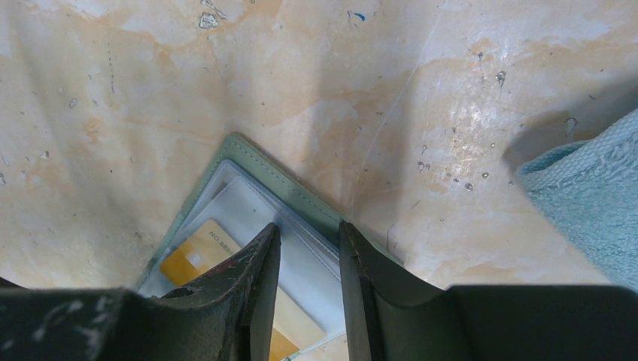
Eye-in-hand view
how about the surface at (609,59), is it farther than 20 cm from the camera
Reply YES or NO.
NO
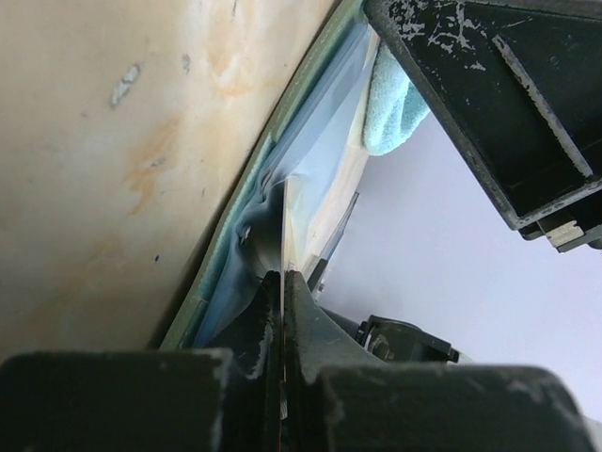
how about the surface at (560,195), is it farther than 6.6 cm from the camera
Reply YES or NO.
YES
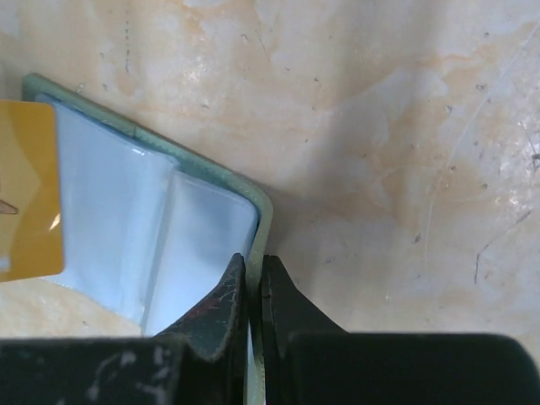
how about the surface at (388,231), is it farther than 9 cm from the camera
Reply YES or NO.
YES
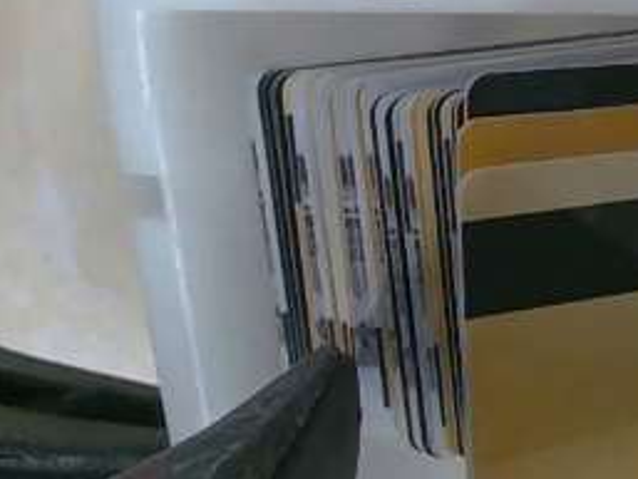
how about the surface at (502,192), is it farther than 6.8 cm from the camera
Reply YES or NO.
YES
